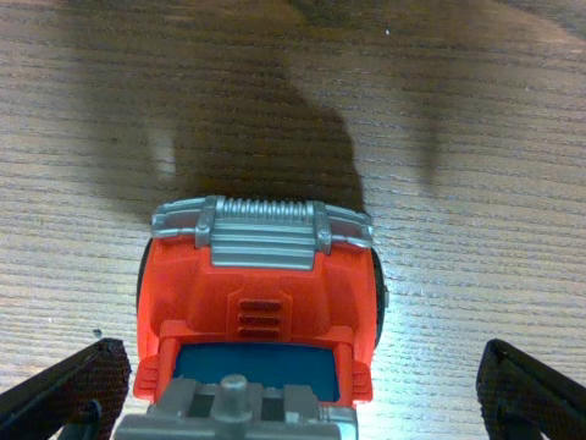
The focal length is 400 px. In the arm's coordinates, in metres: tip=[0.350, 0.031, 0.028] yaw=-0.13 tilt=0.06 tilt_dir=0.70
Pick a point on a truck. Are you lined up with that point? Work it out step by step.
Truck: at (256, 311)
Going straight down, the gripper lands at: (292, 361)
Offset right in the picture: about -0.008 m
Offset up in the picture: about 0.015 m
Picture right, in the arm's axes = (cos(yaw), sin(yaw)) = (cos(-0.13), sin(-0.13)) = (0.992, -0.130)
Picture up, in the arm's axes = (-sin(yaw), cos(yaw)) = (0.130, 0.992)
Move = offset right * picture right + offset up * picture up = -0.008 * (0.992, -0.130) + 0.015 * (0.130, 0.992) = (-0.006, 0.016) m
Goal = tip + move = (0.350, 0.031) + (-0.006, 0.016) = (0.344, 0.047) m
Length of the move = sqrt((-0.006)^2 + 0.016^2) = 0.017 m
Lined up (within 0.02 m)? 0.017 < 0.02, so yes
